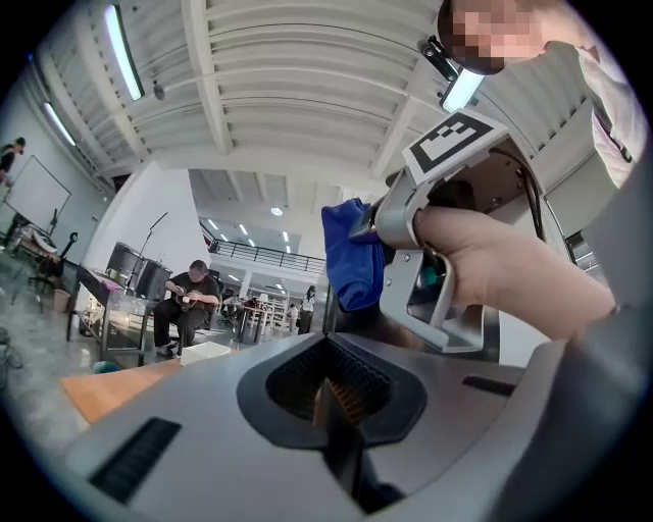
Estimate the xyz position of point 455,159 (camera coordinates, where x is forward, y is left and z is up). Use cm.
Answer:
(8.0, -9.4, 7.2)

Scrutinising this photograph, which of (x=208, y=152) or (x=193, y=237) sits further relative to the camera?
(x=193, y=237)

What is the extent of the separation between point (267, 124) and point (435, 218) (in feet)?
6.751

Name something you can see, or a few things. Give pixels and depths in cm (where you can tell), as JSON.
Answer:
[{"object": "person", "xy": [189, 297]}, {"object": "cloth", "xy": [352, 268], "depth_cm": 17.6}]

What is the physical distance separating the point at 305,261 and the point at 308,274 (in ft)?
1.630

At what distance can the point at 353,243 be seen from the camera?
187 millimetres

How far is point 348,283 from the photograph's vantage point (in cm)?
17.0

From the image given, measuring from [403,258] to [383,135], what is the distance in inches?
74.76

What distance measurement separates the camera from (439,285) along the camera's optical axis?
0.105 meters

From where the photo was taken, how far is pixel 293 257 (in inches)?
219.36

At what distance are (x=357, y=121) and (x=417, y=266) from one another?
1.849 m

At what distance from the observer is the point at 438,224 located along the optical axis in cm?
10.7

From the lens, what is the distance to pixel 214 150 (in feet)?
4.950

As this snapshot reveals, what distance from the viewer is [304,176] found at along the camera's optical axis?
170.3cm

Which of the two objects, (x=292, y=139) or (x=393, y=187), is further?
(x=292, y=139)

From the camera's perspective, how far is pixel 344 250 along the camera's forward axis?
0.191m

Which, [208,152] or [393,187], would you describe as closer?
[393,187]

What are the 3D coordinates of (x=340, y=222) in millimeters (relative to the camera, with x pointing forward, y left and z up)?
(201, -20, 48)
